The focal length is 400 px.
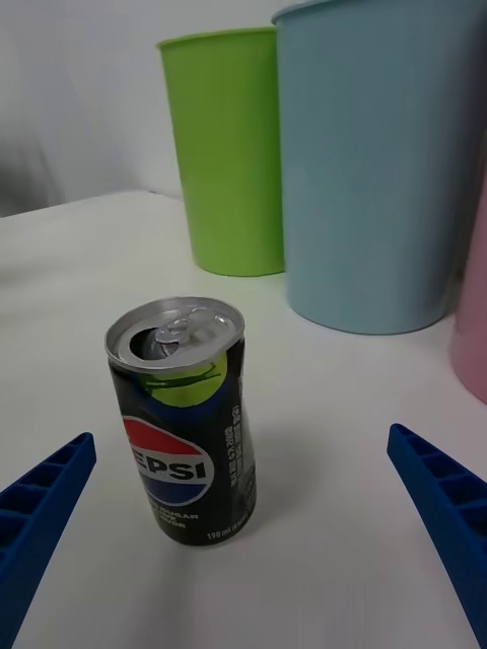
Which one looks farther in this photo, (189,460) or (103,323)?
(103,323)

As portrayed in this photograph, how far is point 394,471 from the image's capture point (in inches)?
8.28

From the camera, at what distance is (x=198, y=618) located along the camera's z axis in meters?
0.157

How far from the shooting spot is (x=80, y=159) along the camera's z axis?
1047 millimetres

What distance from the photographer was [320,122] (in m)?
0.261

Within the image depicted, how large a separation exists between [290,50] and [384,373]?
8.89 inches

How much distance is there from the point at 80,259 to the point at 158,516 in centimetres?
43.3

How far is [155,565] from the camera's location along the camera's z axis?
0.177 metres

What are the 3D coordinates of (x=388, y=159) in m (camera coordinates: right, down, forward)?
(0.095, -0.107, 0.252)

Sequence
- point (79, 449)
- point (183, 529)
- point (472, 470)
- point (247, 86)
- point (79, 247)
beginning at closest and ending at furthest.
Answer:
point (79, 449)
point (183, 529)
point (472, 470)
point (247, 86)
point (79, 247)

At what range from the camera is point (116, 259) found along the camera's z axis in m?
0.519

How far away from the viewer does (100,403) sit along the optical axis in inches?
10.84

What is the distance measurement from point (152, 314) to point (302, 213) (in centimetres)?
18.8

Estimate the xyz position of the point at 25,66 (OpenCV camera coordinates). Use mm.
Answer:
(-582, -713, 1074)

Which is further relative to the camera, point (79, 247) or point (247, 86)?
point (79, 247)

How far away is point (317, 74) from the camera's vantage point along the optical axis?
0.248 m

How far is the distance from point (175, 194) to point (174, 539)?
0.695 meters

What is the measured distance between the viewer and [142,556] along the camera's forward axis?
0.181 meters

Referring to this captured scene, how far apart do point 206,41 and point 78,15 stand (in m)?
0.650

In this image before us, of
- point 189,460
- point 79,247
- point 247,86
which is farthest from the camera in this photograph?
point 79,247

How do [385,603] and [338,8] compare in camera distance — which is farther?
[338,8]

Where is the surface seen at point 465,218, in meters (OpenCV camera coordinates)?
(0.163, -0.079, 0.285)

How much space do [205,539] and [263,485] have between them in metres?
0.044
